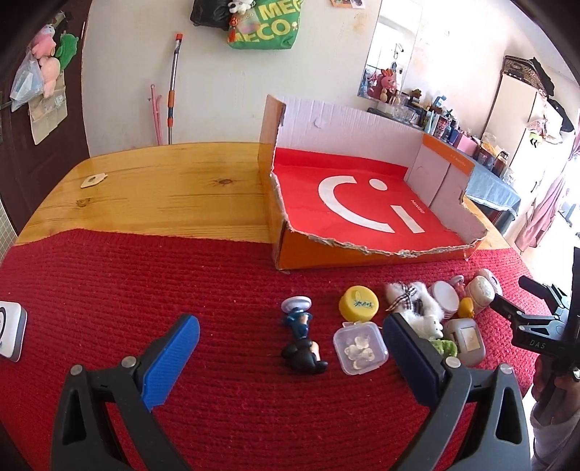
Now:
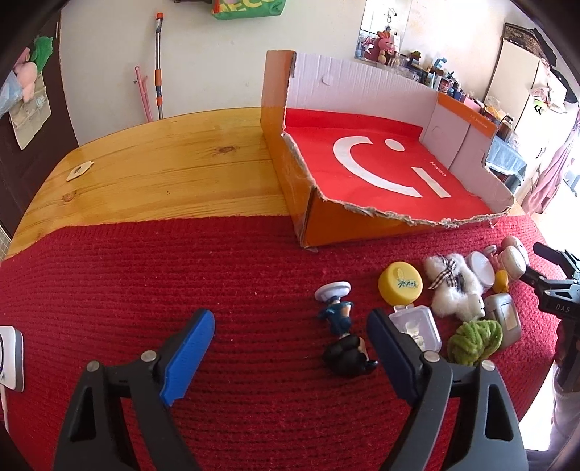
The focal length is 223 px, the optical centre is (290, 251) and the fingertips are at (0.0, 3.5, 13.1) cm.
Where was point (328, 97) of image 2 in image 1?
[320, 139]
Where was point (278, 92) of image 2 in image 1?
[271, 136]
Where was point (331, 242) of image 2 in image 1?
[301, 267]
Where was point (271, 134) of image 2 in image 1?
[264, 171]
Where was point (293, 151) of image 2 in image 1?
[275, 190]
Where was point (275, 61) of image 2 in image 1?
[271, 107]
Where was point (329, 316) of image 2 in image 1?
[290, 322]
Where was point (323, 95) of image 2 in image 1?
[315, 137]
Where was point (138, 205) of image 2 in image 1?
[146, 220]
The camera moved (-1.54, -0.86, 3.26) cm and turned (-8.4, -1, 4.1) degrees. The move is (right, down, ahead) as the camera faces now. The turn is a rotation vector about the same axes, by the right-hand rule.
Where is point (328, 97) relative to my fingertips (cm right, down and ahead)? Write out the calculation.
In image 1: (320, 139)
Lens distortion: too large to triangulate
Depth by eye ≈ 24.1 cm
Right of the camera ≈ 5.1 cm
Down from the camera ≈ -20.5 cm
Offset = (right, down, depth) − fingertips = (5.1, -20.5, 24.1) − (0.0, 3.5, 13.1) = (5.1, -24.0, 11.0) cm
Between the fingers? no
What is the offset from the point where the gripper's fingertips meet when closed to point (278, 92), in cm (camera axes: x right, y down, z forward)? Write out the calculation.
In image 1: (271, 136)
Lens distortion: too large to triangulate
Depth by eye ≈ 15.4 cm
Right of the camera ≈ -1.0 cm
Down from the camera ≈ -13.5 cm
Offset = (right, down, depth) − fingertips = (-1.0, -13.5, 15.4) − (0.0, 3.5, 13.1) = (-1.0, -17.0, 2.3) cm
Between the fingers? no
